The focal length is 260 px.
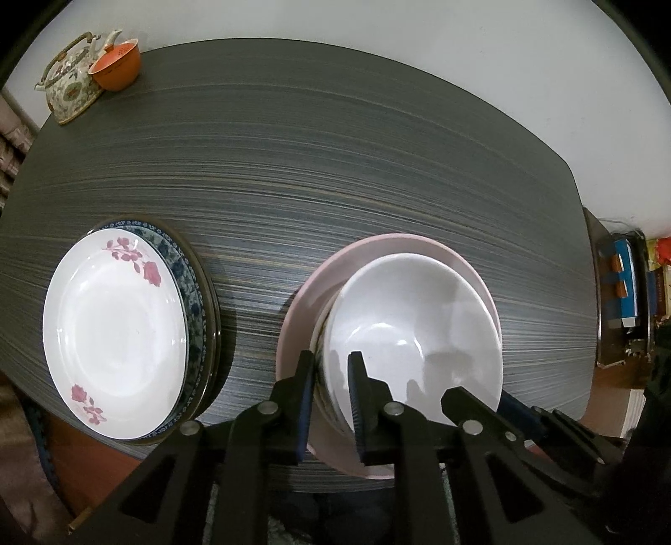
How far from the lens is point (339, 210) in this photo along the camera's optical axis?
0.220 meters

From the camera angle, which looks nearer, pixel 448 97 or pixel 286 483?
pixel 286 483

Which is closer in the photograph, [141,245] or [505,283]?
[141,245]

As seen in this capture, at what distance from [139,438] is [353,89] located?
0.415m

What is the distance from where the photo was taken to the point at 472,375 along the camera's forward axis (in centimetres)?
12.7

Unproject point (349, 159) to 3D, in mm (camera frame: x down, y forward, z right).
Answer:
(-125, 231, 18)

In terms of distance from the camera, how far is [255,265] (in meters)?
0.200

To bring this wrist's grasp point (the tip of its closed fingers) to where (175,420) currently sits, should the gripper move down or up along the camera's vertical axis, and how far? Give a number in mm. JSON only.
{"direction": "down", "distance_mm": 59}

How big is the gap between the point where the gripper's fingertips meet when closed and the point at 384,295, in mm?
41

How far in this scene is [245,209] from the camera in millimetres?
206

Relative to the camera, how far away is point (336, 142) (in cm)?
23.3

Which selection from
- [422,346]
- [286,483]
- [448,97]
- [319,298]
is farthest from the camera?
[448,97]

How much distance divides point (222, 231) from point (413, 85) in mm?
332

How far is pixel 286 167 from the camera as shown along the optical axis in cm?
21.9

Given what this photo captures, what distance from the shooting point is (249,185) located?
0.210 metres

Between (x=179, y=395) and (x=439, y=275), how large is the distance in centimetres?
17.8

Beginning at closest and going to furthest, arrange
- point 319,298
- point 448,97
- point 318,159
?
1. point 319,298
2. point 318,159
3. point 448,97

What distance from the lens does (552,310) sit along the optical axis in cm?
26.1

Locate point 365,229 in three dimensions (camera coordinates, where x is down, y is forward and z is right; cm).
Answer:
(-5.0, 22.2, 2.9)

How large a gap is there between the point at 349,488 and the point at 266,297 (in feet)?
0.617

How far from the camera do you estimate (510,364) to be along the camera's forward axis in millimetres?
233

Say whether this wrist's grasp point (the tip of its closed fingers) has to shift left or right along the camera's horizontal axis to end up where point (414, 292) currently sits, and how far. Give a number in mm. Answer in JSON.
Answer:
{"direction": "right", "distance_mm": 45}

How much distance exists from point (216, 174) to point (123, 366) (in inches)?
7.45

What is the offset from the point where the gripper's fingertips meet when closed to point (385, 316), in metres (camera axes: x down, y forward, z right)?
(-0.019, 0.012, 0.030)

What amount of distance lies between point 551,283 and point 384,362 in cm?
31.0

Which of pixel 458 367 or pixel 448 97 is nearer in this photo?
pixel 458 367

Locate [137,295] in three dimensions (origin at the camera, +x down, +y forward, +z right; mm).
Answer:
(6, 163, -153)
